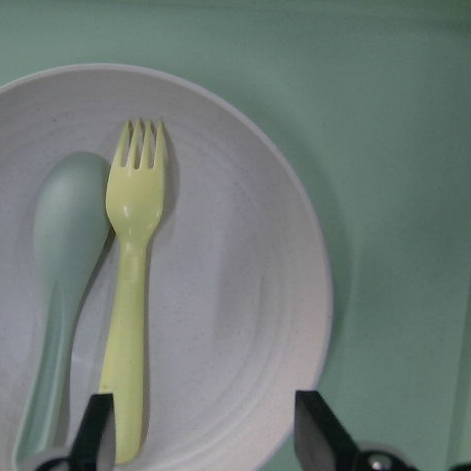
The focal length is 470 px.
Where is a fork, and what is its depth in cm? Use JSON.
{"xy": [136, 180], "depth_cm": 20.9}
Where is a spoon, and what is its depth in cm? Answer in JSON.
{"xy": [71, 224], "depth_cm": 21.1}
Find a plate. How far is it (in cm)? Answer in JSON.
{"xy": [240, 290], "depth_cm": 21.6}
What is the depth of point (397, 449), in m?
0.216
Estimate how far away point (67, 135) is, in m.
0.220
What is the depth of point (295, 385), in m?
0.199
